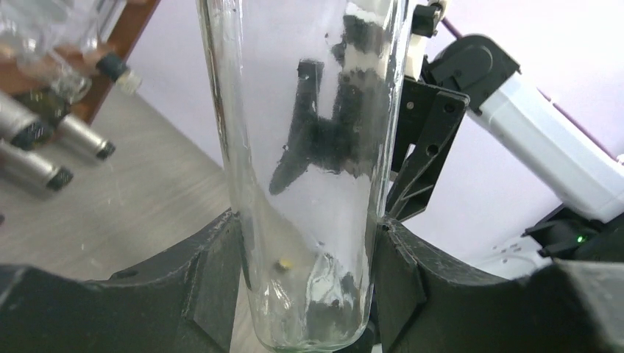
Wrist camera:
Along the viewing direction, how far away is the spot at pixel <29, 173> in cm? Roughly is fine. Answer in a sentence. Its depth is about 35 centimetres.
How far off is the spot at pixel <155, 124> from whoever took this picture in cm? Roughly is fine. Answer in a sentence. That's 65 centimetres.
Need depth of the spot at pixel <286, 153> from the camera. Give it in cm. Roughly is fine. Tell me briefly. 9 centimetres or so.
